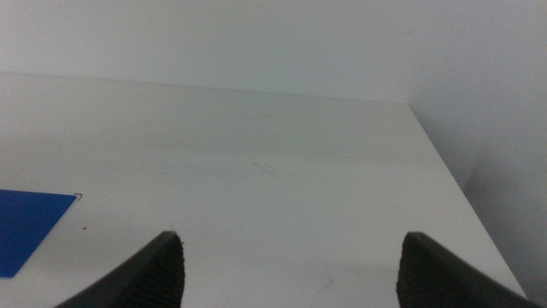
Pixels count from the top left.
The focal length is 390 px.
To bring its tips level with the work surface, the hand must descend 16.4 centimeters.
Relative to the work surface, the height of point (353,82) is 3.1 centimeters.
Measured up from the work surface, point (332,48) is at 8.7 centimeters.
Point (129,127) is 0.0 centimeters above the work surface.
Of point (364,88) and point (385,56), point (364,88) is lower.
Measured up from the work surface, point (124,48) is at 5.9 centimeters.
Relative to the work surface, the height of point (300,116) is 0.0 centimeters.
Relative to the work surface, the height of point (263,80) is 2.3 centimeters.
